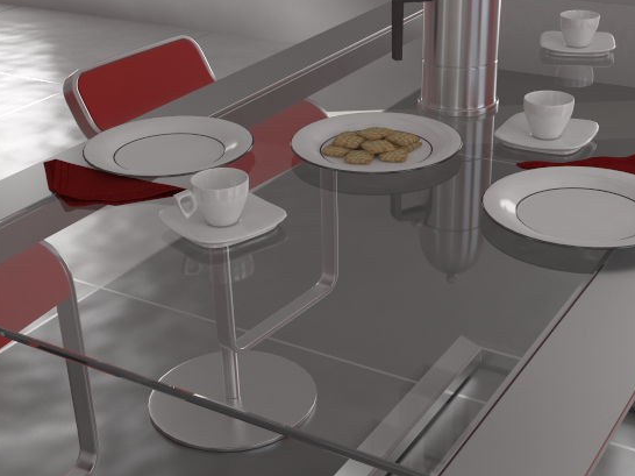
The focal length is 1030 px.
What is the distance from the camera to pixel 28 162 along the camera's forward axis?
161 inches

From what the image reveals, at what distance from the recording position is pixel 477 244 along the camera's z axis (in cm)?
106

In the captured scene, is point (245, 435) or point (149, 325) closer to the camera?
point (149, 325)

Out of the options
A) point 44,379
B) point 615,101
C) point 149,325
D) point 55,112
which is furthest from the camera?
point 55,112

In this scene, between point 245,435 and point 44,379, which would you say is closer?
point 245,435

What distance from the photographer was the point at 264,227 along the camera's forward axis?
1.09m

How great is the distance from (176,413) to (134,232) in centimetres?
146

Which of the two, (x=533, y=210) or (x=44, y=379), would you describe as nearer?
(x=533, y=210)

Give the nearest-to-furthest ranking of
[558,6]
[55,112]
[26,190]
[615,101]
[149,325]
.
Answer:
1. [149,325]
2. [26,190]
3. [615,101]
4. [558,6]
5. [55,112]

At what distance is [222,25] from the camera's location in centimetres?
577

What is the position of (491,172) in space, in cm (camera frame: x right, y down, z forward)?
(21, -8, 124)

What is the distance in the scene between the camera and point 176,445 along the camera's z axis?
2.41 meters

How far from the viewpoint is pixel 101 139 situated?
1.34 metres

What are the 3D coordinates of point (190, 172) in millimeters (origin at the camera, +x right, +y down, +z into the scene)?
(-151, -77, 1225)

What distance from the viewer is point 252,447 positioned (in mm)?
2384

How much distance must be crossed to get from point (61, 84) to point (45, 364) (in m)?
2.58

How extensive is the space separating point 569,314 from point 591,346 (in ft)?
0.18

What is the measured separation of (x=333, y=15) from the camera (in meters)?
5.38

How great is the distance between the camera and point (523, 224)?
1100 millimetres

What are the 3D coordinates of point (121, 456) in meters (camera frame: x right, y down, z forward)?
(-0.46, 0.51, 2.37)

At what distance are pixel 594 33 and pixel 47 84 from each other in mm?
3761

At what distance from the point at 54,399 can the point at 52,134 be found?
6.66 ft

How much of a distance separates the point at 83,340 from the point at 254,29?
16.1ft
